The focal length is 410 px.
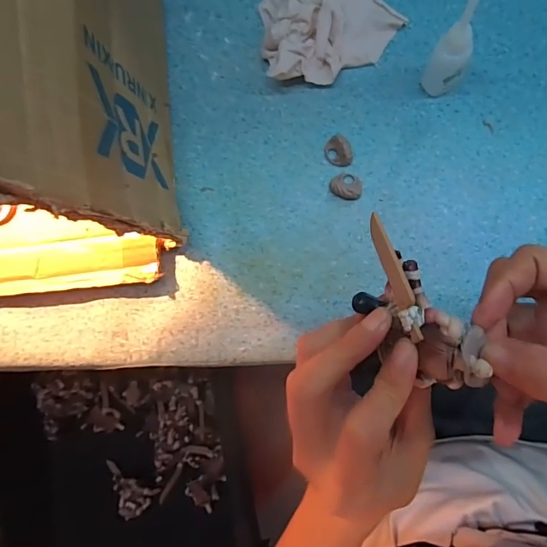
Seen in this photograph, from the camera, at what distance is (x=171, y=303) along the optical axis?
325mm

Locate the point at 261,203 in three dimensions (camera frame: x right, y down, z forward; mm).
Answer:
(-8, -55, 313)

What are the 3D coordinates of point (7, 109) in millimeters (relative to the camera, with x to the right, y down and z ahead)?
(-95, -61, 161)

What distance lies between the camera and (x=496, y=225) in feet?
0.907

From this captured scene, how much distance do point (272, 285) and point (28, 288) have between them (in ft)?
0.596

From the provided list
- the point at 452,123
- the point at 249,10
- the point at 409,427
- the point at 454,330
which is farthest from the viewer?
the point at 249,10

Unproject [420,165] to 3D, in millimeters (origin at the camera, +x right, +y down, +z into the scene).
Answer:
(111, -82, 289)

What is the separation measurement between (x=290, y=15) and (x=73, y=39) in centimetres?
15.2

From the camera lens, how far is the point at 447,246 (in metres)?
0.284

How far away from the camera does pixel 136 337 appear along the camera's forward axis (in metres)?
0.331

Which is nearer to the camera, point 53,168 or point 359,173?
point 53,168

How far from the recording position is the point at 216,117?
0.321 m

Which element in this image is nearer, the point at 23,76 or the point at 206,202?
the point at 23,76

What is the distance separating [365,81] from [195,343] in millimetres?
235

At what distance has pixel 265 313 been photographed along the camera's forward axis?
312mm

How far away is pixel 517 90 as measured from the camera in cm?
27.2

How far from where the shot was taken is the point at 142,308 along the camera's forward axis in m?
0.331

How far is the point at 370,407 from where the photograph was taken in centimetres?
16.5

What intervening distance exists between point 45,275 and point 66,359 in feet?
0.211

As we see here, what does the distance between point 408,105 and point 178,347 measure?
0.249 m

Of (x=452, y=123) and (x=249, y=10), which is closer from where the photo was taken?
(x=452, y=123)

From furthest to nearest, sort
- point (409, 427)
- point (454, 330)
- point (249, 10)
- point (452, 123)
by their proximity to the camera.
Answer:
1. point (249, 10)
2. point (452, 123)
3. point (409, 427)
4. point (454, 330)

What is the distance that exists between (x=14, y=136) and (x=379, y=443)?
17.8 cm
